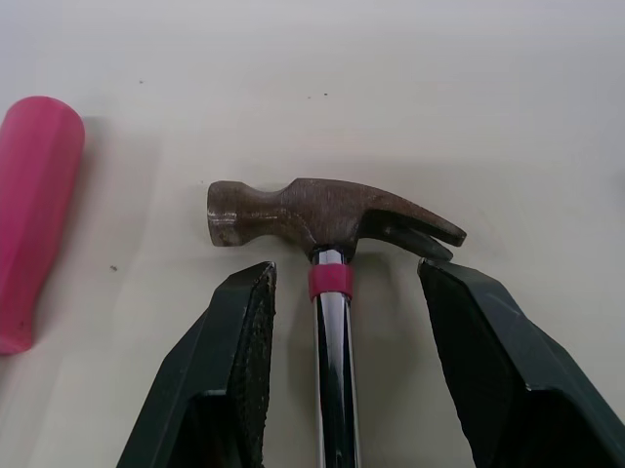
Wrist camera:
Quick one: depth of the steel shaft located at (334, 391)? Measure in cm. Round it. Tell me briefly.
Looks like 8 cm.
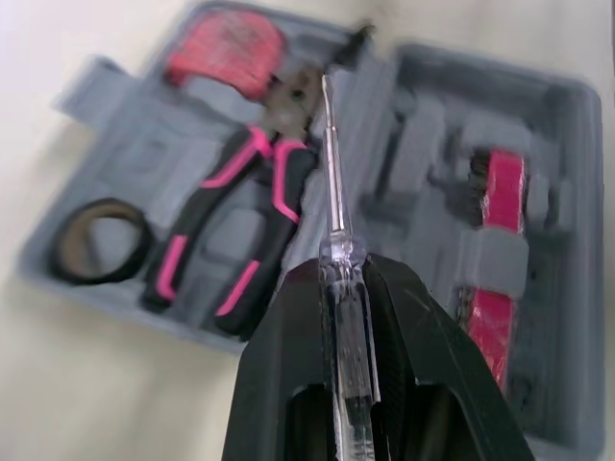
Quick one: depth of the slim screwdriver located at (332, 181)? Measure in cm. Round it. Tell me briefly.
Looks like 11 cm.
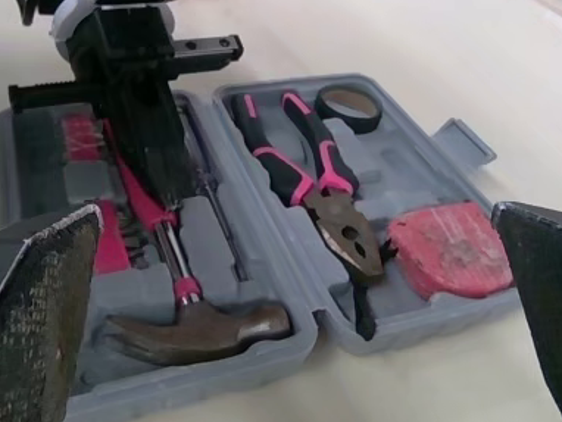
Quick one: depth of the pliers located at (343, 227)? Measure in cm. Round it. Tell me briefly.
Looks like 29 cm.
